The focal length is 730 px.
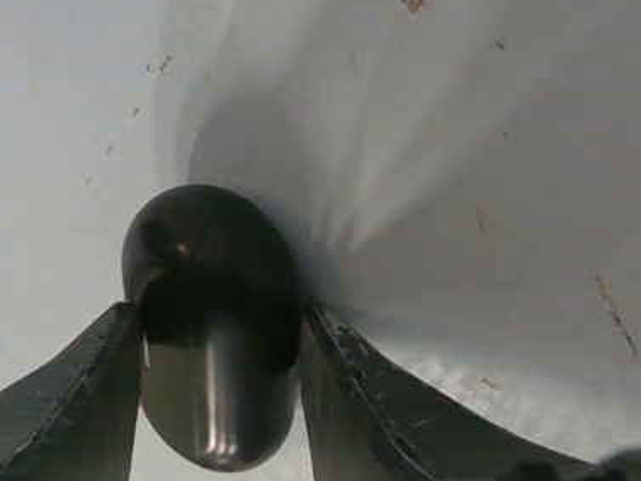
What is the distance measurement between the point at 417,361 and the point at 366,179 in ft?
0.120

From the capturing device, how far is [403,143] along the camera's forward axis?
0.124m

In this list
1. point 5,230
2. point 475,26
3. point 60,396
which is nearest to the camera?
point 60,396

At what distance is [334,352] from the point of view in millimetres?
112

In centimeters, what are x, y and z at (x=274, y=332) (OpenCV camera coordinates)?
(-0.9, 1.8, 14.2)

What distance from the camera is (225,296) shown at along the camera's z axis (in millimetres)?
137

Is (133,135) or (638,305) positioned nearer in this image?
(638,305)

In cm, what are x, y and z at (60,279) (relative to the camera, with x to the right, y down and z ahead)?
(-7.6, 1.1, 20.5)

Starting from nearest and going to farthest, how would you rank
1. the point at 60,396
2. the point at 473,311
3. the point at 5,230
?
the point at 60,396 → the point at 473,311 → the point at 5,230

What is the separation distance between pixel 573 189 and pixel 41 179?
13.6cm

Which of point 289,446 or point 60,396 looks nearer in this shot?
point 60,396

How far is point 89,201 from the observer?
0.181m

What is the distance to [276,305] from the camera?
0.463 feet

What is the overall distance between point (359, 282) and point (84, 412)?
6.8 centimetres

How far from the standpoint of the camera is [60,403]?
0.087 metres

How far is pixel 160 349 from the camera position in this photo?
0.479 ft

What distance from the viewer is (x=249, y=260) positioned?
0.138 meters

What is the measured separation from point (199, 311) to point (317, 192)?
32mm

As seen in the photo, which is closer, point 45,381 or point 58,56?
point 45,381

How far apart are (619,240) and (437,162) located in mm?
29

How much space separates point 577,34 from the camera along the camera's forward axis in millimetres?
103

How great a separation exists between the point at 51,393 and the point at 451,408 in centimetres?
5.0

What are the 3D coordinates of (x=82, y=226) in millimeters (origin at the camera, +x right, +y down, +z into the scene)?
(-63, -4, 187)
